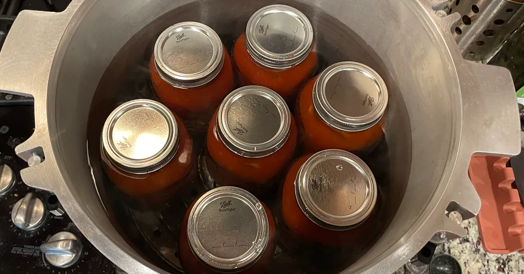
Tell me the distance between the silver jar lid seen at (227, 228) and the stove control knob seen at (62, 249). I need it in cm. A rough figure will do.
approx. 16 centimeters
What's the camera's distance to the pot handle lug seen at (488, 111) in cm? A rough figure will do.
approx. 43 centimeters
What's the distance from my viewpoint to the glass mason jar seen at (251, 140) in cm? A rough figure will do.
approx. 46 centimeters
Using depth, how far is the spot at pixel (182, 197) from the pot handle lug seen at (488, 111) in cm? A rough figure will do.
approx. 32 centimeters
Tell me the distance from the viewpoint to the stove control knob seen at (62, 249). I need it in cm. A rough figure will do.
approx. 45 centimeters
